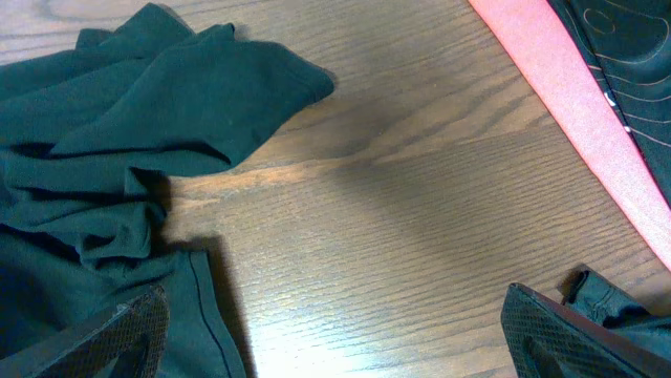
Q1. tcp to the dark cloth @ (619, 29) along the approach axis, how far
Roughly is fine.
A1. 26 centimetres

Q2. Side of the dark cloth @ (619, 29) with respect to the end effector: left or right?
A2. right

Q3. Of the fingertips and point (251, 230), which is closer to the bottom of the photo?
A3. the fingertips

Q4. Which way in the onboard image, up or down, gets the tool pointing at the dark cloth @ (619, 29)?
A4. up

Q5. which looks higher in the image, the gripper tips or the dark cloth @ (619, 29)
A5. the dark cloth @ (619, 29)

